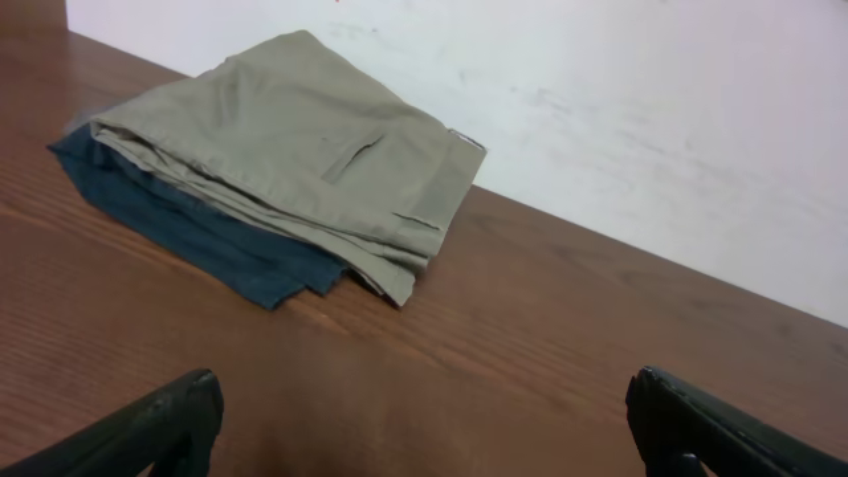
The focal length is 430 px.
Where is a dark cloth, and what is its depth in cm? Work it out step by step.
Pixel: (266, 264)
Edge pixels: (48, 147), (320, 293)
Size in pixels = sqrt((320 - 48)^2 + (293 - 147)^2) = 309 px
Real size ≈ 22.4 cm
Depth = focal length * real size / size in pixels = 430 * 22.4 / 309 = 31.2 cm
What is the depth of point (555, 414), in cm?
31.6
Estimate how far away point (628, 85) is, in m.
0.509
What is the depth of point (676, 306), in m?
0.512
